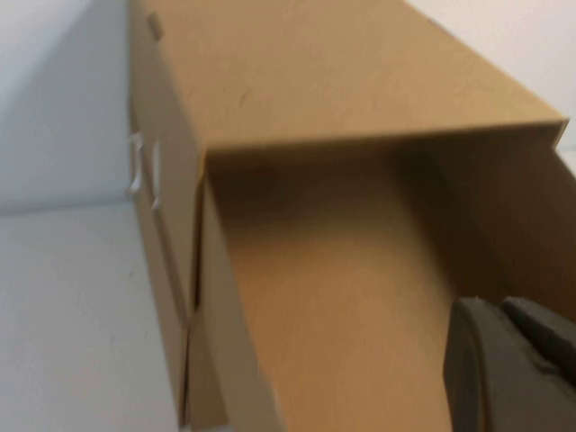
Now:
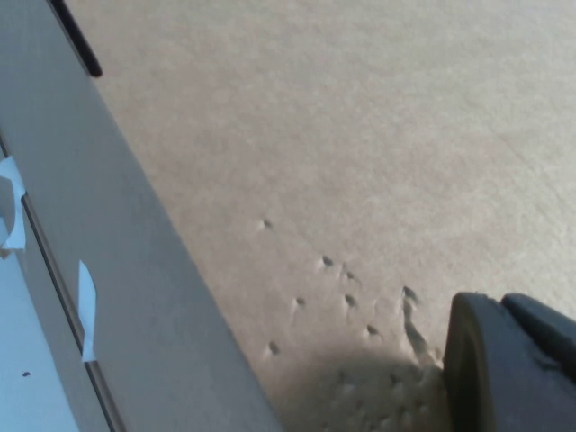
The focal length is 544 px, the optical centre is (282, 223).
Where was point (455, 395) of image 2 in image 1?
on the gripper
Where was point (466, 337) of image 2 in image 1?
on the gripper
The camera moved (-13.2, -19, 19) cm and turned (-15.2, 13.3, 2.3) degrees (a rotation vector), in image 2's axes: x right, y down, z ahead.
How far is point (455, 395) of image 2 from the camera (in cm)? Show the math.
In image 1: it moves with the camera, so can't triangulate
Depth by eye ≈ 10.9 cm
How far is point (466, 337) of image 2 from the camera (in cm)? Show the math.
In image 1: it moves with the camera, so can't triangulate
Depth by eye ≈ 10.3 cm
